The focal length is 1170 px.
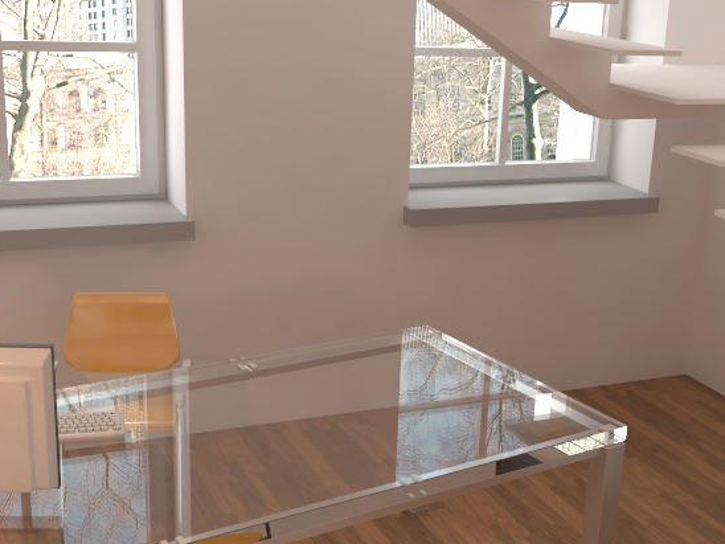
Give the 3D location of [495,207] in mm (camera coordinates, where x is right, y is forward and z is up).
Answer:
(607, 5332, 295)

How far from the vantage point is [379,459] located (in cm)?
328

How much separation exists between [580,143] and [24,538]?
4.19 m

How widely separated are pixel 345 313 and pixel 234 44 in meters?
1.27

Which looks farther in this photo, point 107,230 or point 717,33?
point 717,33

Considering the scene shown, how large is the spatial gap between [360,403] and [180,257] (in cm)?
153

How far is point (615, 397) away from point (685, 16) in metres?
1.89

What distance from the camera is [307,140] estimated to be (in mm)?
5000

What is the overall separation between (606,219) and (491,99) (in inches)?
85.4

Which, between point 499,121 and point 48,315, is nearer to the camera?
point 48,315

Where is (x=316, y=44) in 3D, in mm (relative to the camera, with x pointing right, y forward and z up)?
(-182, 4901, 931)

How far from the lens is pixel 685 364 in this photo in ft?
20.1

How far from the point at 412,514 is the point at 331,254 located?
1.24 metres

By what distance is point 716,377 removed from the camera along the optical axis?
5.91 m

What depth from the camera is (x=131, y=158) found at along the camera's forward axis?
6.88 m

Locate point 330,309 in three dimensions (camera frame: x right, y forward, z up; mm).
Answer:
(-141, 5249, -166)

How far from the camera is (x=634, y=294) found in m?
5.87

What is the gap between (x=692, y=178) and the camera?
5.81 metres

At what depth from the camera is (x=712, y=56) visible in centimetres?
565

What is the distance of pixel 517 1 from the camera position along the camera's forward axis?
4.45 metres

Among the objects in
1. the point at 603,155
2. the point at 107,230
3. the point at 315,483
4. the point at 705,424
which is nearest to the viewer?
the point at 315,483

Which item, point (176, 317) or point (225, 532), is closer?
point (225, 532)

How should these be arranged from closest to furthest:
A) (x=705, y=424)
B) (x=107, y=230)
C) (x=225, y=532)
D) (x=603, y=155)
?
(x=225, y=532) → (x=107, y=230) → (x=705, y=424) → (x=603, y=155)
